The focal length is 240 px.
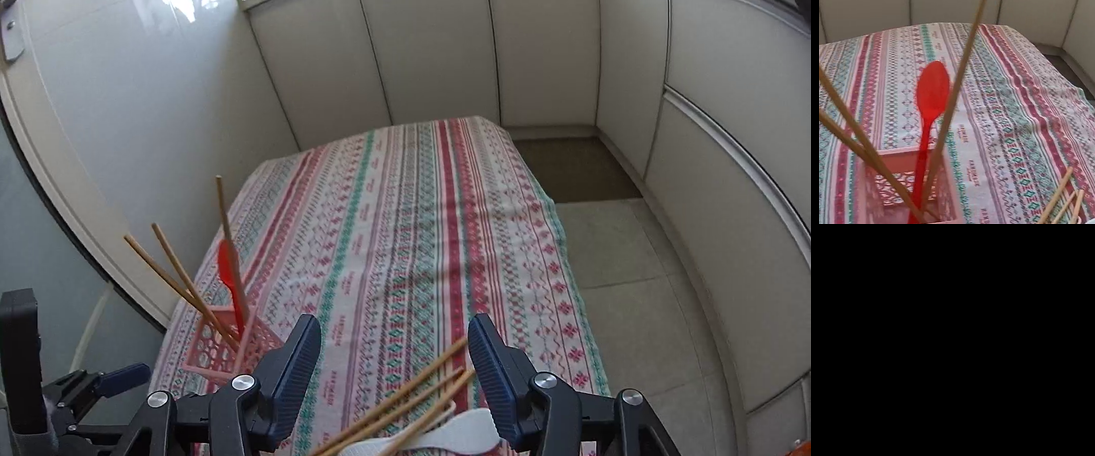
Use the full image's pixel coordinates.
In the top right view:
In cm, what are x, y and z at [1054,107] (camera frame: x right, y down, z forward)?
(18.3, -1.7, 43.3)

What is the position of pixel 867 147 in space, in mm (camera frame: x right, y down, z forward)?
(-70, 26, 177)

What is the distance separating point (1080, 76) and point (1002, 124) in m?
1.003

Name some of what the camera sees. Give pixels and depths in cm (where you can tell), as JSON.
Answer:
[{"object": "pink lattice basket", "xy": [911, 222]}, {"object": "red plastic spoon", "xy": [930, 94], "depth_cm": 18.2}]

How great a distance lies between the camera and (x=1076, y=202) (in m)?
0.283

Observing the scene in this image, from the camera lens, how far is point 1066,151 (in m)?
0.353

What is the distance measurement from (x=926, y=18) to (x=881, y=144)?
0.864 metres

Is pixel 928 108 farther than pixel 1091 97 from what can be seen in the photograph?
No

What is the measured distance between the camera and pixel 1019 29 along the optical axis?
115.2 cm

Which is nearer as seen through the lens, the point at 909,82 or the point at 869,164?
the point at 869,164

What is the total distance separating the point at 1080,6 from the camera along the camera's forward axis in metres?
1.033

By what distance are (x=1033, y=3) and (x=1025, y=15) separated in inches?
3.07

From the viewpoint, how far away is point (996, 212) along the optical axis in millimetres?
267

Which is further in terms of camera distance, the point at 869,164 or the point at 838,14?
the point at 838,14

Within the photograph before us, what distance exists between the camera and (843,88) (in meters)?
0.425

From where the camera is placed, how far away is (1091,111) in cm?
43.6

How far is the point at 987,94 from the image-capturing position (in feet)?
1.431

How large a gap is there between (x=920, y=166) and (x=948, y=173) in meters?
0.028
